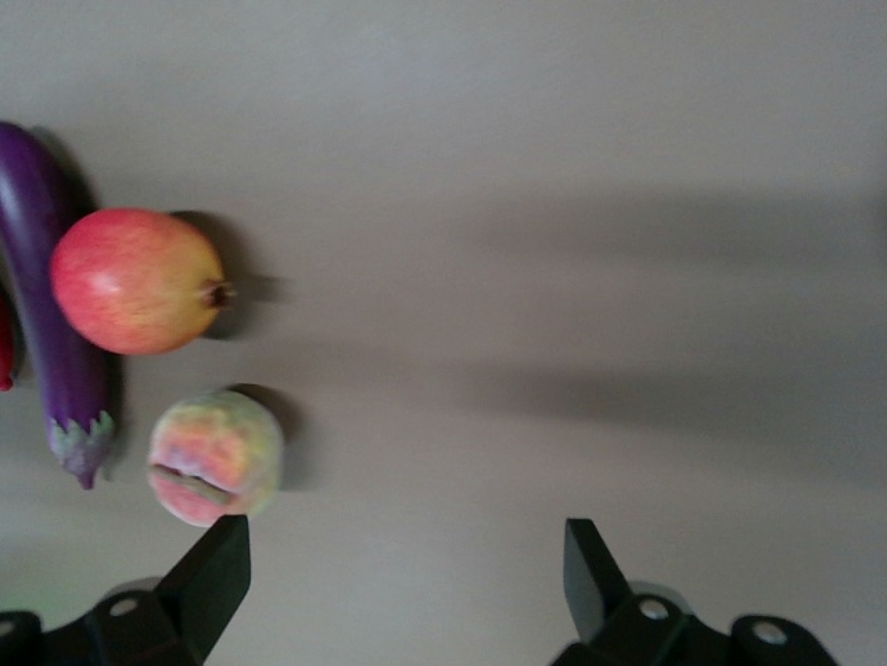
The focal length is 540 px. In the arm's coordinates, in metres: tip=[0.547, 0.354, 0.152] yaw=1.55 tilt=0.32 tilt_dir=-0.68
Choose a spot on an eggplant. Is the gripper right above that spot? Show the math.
Eggplant: at (38, 197)
Going straight down, the gripper lands at: (478, 344)
Offset right in the picture ≈ -0.239 m
Offset up in the picture ≈ 0.083 m
Picture right, in the arm's axes = (cos(yaw), sin(yaw)) = (cos(1.55), sin(1.55)) = (0.021, 1.000)
Picture up, in the arm's axes = (-sin(yaw), cos(yaw)) = (-1.000, 0.021)
Move = offset right * picture right + offset up * picture up = -0.239 * (0.021, 1.000) + 0.083 * (-1.000, 0.021) = (-0.088, -0.237) m
New position = tip + move = (0.547, 0.354) + (-0.088, -0.237) = (0.459, 0.117) m
Length of the move = sqrt((-0.088)^2 + (-0.237)^2) = 0.253 m
Lined up (within 0.02 m)? 0.253 >= 0.02, so no
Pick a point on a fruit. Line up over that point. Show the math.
Fruit: at (140, 285)
Going straight down, the gripper lands at: (478, 344)
Offset right in the picture ≈ -0.152 m
Offset up in the picture ≈ 0.048 m
Picture right, in the arm's axes = (cos(yaw), sin(yaw)) = (cos(1.55), sin(1.55)) = (0.021, 1.000)
Picture up, in the arm's axes = (-sin(yaw), cos(yaw)) = (-1.000, 0.021)
Move = offset right * picture right + offset up * picture up = -0.152 * (0.021, 1.000) + 0.048 * (-1.000, 0.021) = (-0.051, -0.151) m
New position = tip + move = (0.547, 0.354) + (-0.051, -0.151) = (0.496, 0.203) m
Length of the move = sqrt((-0.051)^2 + (-0.151)^2) = 0.159 m
Lined up to begin with (within 0.02 m)? 0.159 >= 0.02, so no
